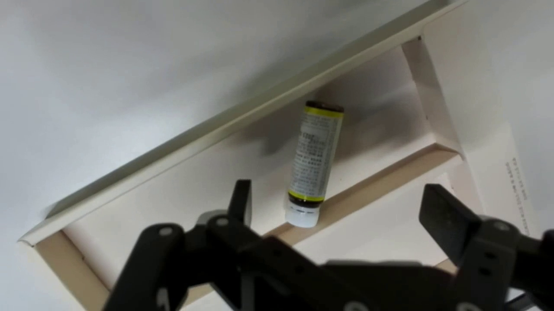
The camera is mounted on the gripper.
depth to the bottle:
190 millimetres
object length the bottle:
80 millimetres
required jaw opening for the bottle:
23 millimetres
